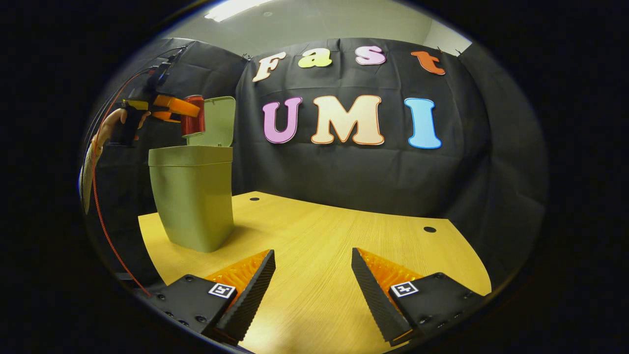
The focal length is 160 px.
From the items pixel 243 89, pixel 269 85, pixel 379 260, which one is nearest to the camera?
pixel 379 260

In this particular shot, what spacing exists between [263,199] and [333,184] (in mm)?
382

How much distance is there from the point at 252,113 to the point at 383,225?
105.9cm

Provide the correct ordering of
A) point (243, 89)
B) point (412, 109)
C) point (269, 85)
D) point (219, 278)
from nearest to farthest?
point (219, 278) → point (412, 109) → point (269, 85) → point (243, 89)

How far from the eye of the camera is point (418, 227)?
1.607ft

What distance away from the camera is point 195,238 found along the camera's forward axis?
290 millimetres

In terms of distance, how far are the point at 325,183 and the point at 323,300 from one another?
2.077 ft

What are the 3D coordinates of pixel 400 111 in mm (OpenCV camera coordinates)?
(399, -410, 544)

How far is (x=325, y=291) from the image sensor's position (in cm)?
23.3

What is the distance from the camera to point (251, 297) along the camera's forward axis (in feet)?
0.240

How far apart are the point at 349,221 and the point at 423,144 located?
492mm

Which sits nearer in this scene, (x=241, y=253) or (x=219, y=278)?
(x=219, y=278)

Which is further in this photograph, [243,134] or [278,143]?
[243,134]

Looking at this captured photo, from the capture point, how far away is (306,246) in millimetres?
396

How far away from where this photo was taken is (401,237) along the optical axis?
42.8 cm

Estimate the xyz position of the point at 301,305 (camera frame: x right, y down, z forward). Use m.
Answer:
(-0.014, 0.206, 0.199)

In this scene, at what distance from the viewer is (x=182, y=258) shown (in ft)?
0.837

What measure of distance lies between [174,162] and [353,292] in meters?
0.444

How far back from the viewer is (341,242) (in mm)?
421

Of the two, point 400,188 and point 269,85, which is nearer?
point 400,188

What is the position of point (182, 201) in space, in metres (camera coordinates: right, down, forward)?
(-0.270, 0.021, 0.259)

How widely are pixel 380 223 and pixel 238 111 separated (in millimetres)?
1216

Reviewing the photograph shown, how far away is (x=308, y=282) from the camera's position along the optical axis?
258 mm
